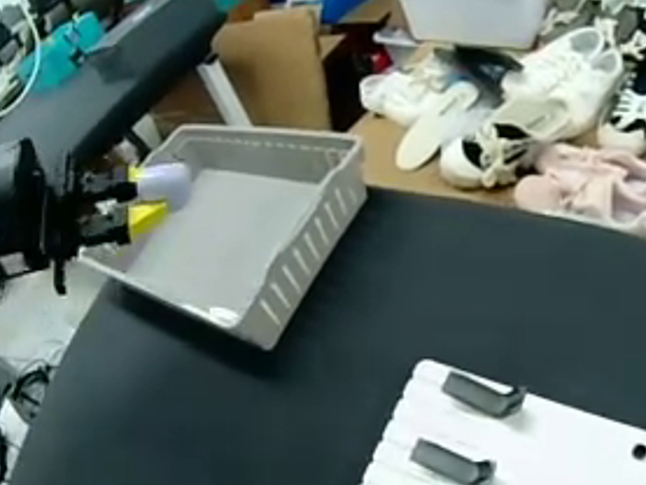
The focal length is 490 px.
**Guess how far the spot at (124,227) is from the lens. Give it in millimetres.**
About 390 mm

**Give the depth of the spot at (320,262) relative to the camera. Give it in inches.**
About 21.0 in

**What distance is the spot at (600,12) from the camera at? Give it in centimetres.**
About 99.4 cm

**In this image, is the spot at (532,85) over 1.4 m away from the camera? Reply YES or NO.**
NO

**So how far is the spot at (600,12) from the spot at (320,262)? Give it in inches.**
About 39.4 in

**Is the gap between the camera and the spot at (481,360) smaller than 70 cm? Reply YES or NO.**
YES

